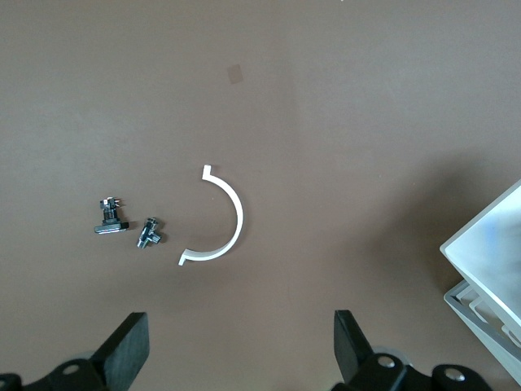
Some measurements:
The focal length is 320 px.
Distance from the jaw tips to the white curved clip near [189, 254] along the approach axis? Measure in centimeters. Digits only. 42.1
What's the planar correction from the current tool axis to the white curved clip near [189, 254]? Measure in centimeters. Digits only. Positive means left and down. [+12.9, +7.9]
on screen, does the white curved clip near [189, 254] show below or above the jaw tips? above
